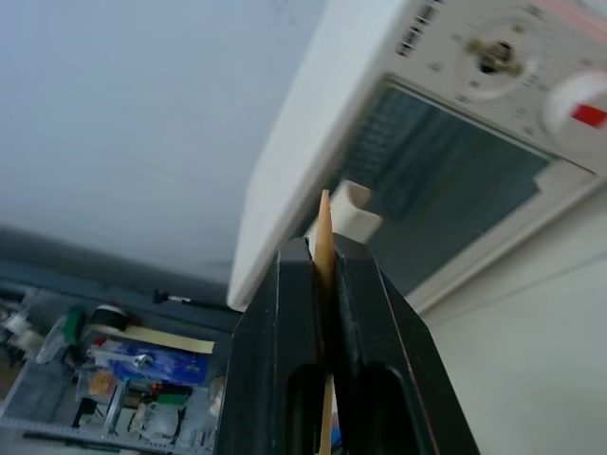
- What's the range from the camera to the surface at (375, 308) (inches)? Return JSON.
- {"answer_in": 2.6}
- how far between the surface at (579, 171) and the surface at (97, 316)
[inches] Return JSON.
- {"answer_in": 43.5}
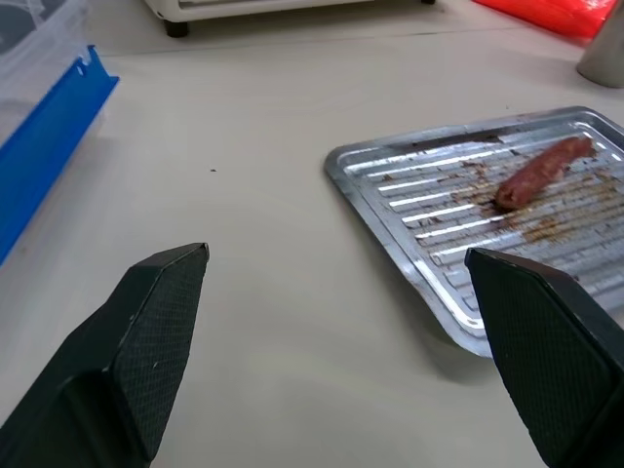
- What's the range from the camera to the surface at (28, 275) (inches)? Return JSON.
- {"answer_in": 6.5}
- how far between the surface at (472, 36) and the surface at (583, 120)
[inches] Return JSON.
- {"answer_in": 6.0}
